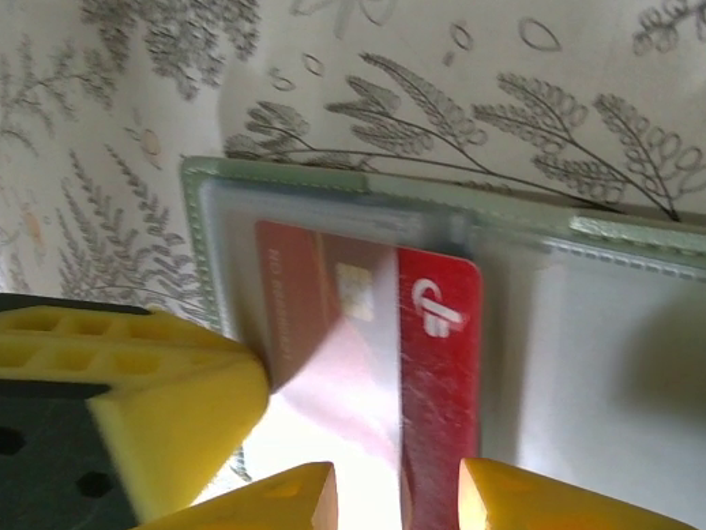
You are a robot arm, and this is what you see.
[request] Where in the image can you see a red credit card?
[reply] 436,406
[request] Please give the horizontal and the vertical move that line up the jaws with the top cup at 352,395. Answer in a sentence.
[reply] I can't see the top cup here.
